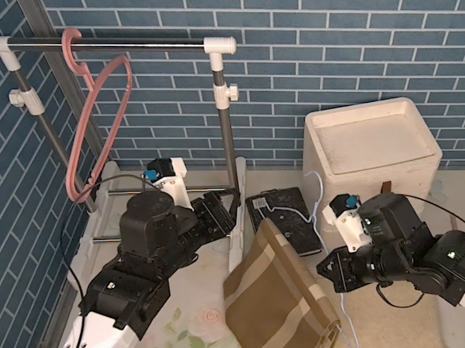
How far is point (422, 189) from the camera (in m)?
0.977
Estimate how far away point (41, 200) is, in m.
0.936
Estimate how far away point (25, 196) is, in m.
0.884
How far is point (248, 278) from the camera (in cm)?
89.0
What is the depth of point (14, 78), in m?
0.768
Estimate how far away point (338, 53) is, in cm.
98.2
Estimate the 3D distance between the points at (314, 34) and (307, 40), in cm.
2.2
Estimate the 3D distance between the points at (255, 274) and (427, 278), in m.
0.463
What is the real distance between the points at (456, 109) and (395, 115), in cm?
21.4
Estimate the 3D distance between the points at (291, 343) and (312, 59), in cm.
64.7
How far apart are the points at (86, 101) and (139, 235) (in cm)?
41.1
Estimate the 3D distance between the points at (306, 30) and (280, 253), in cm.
50.4
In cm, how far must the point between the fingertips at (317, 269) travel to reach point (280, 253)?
13.4
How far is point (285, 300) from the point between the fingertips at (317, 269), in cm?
14.0
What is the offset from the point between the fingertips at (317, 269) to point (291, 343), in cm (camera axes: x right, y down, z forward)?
-4.5, 15.9, 8.8
